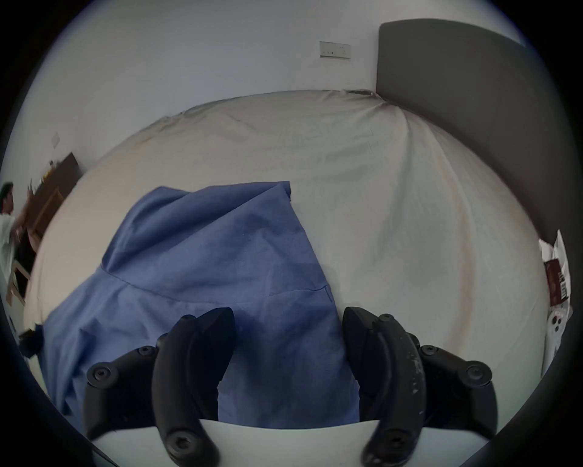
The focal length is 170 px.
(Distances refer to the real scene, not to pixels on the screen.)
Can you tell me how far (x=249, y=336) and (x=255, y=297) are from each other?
0.037 m

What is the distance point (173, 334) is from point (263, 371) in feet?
0.268

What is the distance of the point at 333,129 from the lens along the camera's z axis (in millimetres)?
292

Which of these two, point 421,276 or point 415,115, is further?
point 415,115

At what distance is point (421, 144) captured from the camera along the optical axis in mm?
264

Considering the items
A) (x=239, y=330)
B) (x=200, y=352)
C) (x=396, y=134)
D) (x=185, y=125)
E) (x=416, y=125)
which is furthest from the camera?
(x=185, y=125)

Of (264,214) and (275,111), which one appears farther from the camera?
(275,111)

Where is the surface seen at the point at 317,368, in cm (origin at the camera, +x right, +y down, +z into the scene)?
(2.1, 11.0, 11.2)

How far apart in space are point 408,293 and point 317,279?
7.5 cm

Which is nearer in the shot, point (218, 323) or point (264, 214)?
point (218, 323)

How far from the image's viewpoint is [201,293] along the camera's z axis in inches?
6.25

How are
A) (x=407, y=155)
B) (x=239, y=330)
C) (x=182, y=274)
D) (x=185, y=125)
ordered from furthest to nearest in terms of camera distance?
(x=185, y=125)
(x=407, y=155)
(x=182, y=274)
(x=239, y=330)

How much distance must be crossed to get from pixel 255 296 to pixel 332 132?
301 mm

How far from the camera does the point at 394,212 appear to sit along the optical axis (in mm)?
153

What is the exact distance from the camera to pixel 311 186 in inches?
7.15

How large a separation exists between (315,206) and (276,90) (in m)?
0.926

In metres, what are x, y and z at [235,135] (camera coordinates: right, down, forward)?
(-0.113, -0.197, 0.298)

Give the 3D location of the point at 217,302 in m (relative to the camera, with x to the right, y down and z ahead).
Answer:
(-0.074, 0.068, 0.153)

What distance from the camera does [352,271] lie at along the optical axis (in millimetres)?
121

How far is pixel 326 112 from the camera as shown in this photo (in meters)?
0.378

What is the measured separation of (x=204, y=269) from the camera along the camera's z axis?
0.549ft

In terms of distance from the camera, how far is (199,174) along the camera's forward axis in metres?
0.216

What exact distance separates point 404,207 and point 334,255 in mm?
102
